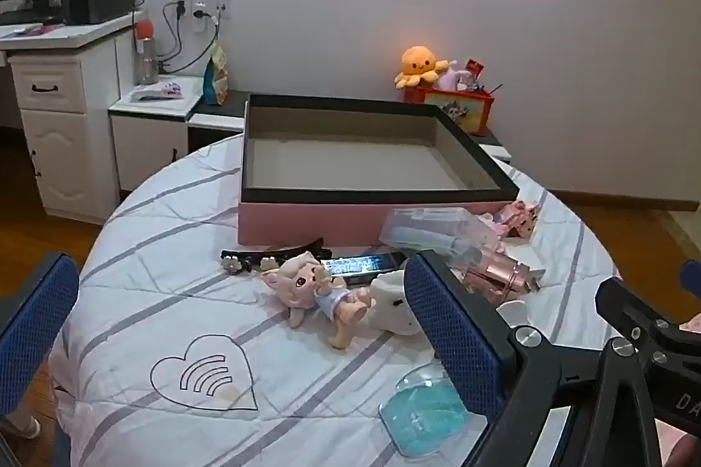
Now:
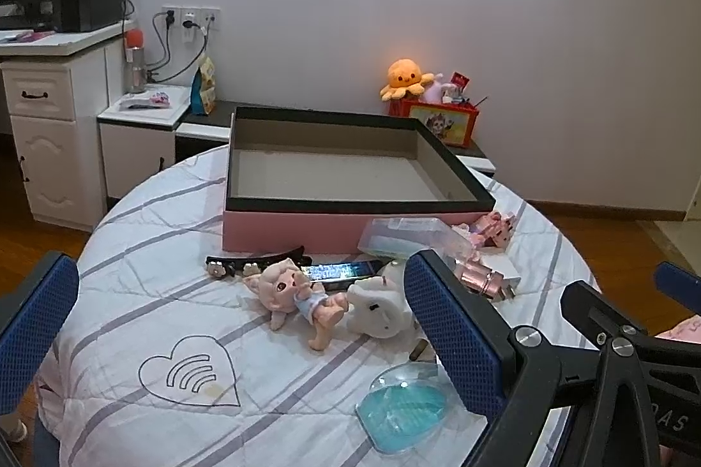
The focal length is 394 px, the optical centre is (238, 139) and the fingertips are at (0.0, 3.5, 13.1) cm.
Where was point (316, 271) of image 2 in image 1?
[337, 264]
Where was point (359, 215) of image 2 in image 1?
[379, 205]
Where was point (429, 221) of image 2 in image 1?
[455, 211]
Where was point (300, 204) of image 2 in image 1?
[318, 194]
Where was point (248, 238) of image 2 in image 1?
[265, 231]
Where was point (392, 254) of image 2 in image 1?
[415, 246]
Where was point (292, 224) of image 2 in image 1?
[310, 215]
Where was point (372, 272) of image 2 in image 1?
[395, 265]
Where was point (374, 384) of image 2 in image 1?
[399, 384]
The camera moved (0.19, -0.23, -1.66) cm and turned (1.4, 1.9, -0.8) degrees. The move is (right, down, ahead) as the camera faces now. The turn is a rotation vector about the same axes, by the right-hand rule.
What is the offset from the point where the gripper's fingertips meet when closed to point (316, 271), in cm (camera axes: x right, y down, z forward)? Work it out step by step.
Same point in image 1: (337, 264)
Lens distortion: small
Corrected for the turn = (337, 264) rotated by (-1.4, -1.9, 0.8) degrees = (322, 275)
Parallax in x = 322 - 316 = 6 px, too small to triangulate
Estimated depth ~ 32.3 cm
Right of the camera ~ 6.8 cm
Down from the camera ~ 11.4 cm
Offset = (right, down, depth) - fingertips = (6.8, 11.4, 32.3) - (0.0, 3.5, 13.1) = (6.8, 7.9, 19.2) cm
Would closing now pinch that exact spot? no
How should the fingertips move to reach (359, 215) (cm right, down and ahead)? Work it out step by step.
Same point in image 1: (379, 205)
Lens distortion: small
Corrected for the turn = (379, 205) rotated by (-1.4, -1.9, 0.8) degrees = (364, 216)
Parallax in x = 364 - 359 = 5 px, too small to triangulate
Estimated depth ~ 35.1 cm
Right of the camera ~ 11.3 cm
Down from the camera ~ 7.1 cm
Offset = (right, down, depth) - fingertips = (11.3, 7.1, 35.1) - (0.0, 3.5, 13.1) = (11.3, 3.6, 22.0) cm
Would closing now pinch that exact spot? no
